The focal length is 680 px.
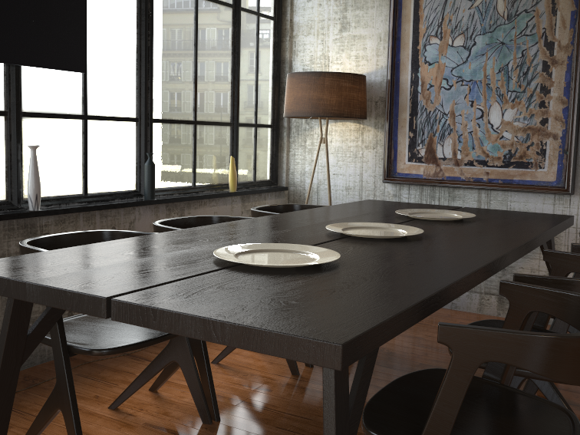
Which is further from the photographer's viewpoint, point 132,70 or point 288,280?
point 132,70

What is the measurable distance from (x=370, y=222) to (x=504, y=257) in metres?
0.98

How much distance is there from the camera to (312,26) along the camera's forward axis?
6.57 meters

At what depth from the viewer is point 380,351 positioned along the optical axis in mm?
4844

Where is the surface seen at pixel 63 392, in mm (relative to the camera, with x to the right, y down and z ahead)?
(-962, 742, 2908)

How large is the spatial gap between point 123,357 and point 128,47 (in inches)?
87.4

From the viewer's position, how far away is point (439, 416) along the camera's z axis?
198cm

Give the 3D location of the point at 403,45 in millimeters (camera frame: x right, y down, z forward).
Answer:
(1019, -1537, 6049)

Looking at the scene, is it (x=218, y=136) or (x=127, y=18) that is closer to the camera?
(x=127, y=18)

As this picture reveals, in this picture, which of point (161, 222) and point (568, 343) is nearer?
point (568, 343)

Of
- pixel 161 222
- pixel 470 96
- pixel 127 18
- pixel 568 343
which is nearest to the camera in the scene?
pixel 568 343

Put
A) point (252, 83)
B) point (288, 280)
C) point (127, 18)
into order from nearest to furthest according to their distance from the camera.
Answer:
point (288, 280)
point (127, 18)
point (252, 83)

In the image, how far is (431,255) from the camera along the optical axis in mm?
3011

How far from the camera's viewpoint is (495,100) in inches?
224

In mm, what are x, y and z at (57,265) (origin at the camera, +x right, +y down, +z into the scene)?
(-876, 182, 2574)

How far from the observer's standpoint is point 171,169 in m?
5.50

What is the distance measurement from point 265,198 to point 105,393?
2.96m

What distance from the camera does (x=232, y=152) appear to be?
617cm

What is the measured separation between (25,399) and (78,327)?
920mm

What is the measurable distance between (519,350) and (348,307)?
503mm

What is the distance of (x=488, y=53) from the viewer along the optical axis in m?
5.67

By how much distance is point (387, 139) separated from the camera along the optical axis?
6.12 metres

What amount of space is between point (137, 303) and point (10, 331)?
85 cm
